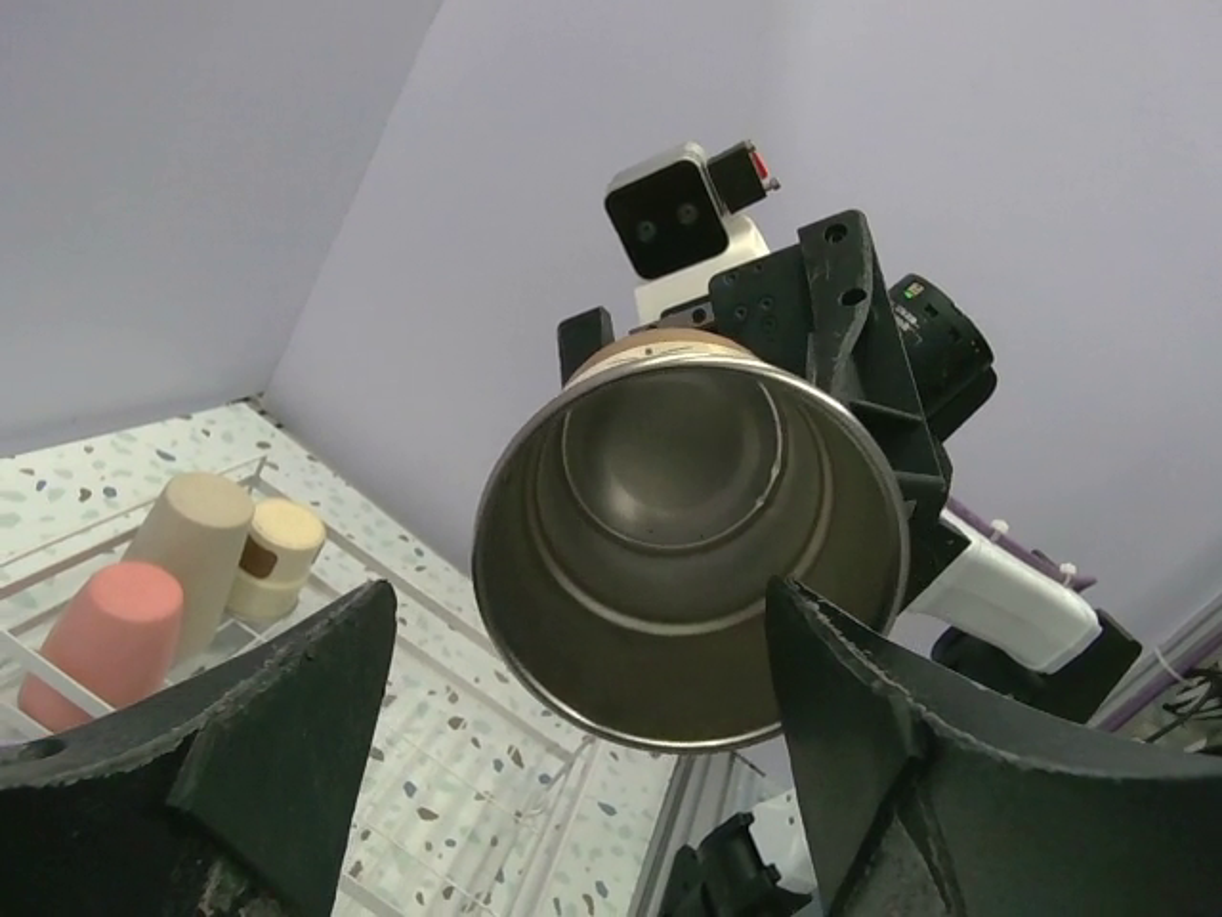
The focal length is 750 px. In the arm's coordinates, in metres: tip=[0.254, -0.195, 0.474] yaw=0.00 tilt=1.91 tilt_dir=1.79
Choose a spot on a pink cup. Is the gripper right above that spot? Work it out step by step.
Pink cup: at (111, 639)
Where the gripper would land: (528, 662)
Offset right in the image ≈ -0.150 m
Offset up in the image ≈ 0.237 m
Image right, in the arm's axes = (cos(yaw), sin(yaw)) = (cos(0.00), sin(0.00)) = (1.000, 0.000)
Image up, in the arm's axes = (-sin(yaw), cos(yaw)) = (0.000, 1.000)
Move = offset right × image right + offset up × image up = -0.150 × (1.000, 0.000) + 0.237 × (0.000, 1.000) = (-0.150, 0.237) m
New position = tip + move = (0.254, -0.195) + (-0.150, 0.237) = (0.104, 0.042) m
Length of the move = √((-0.150)² + 0.237²) = 0.280 m
Lined up (within 0.02 m)? 0.280 ≥ 0.02, so no
